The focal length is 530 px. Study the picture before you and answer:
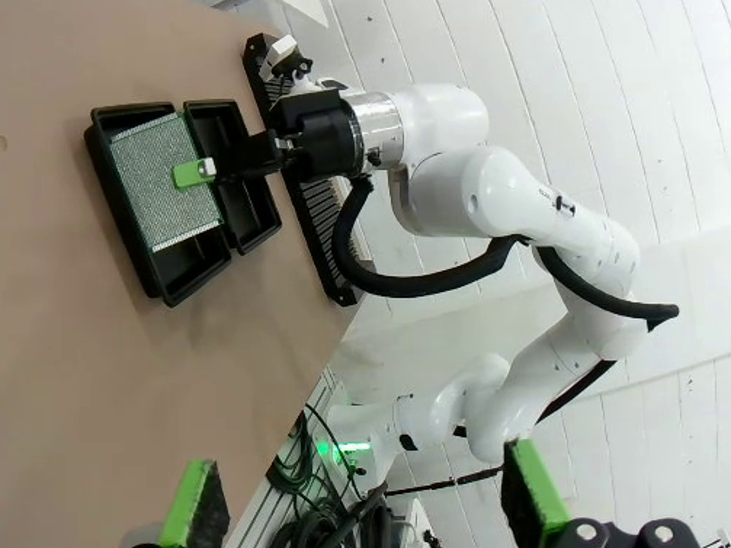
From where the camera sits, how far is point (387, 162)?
20.95 inches

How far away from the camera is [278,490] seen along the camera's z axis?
834 millimetres

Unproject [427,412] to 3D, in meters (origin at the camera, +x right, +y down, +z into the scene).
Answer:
(0.121, 0.269, 0.996)

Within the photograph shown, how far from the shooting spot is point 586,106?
1.814m

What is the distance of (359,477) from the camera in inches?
41.00

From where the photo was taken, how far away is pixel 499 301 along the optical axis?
80.06 inches

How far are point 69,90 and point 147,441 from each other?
316mm

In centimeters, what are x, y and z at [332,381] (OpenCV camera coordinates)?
(-7.4, 23.4, 112.9)

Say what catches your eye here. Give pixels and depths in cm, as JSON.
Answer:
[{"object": "BCB", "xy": [159, 182], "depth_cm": 45.9}]

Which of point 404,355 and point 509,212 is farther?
point 404,355

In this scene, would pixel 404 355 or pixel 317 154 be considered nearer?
pixel 317 154

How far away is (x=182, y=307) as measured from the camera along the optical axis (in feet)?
1.644

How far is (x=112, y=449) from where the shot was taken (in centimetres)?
36.0

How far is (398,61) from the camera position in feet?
6.221

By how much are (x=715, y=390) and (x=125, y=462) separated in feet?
8.291

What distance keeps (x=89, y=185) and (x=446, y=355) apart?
1860 millimetres

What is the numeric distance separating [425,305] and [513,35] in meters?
1.125

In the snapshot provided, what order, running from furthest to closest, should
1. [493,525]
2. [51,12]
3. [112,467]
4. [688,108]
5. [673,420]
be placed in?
[493,525]
[673,420]
[688,108]
[51,12]
[112,467]
